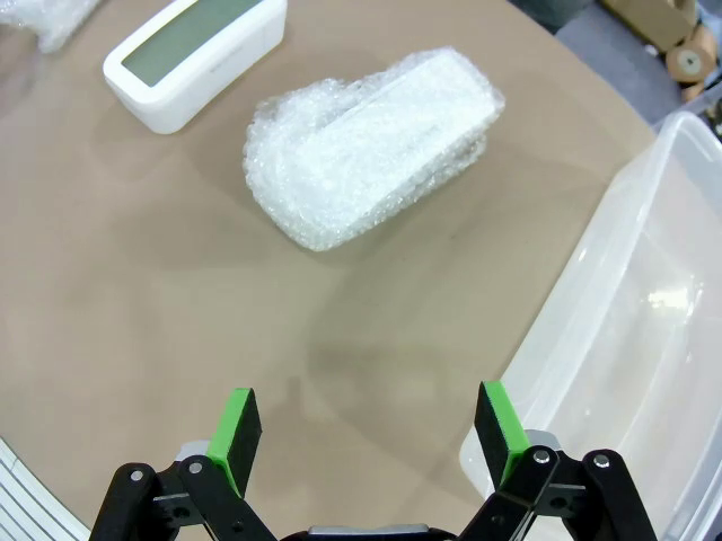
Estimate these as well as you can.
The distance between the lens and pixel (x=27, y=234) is 235 millimeters.
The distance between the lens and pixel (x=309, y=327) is 260 millimeters.
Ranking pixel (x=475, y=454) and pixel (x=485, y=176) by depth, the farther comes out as pixel (x=485, y=176).
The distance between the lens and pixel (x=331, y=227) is 194 millimeters.
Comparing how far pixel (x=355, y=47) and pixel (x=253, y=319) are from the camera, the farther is pixel (x=355, y=47).
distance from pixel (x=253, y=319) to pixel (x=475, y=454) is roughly 164 millimeters
